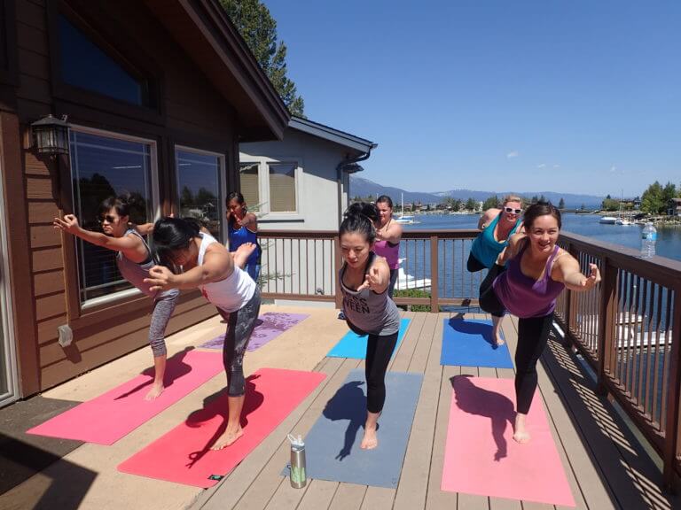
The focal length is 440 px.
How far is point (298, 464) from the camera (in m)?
2.148
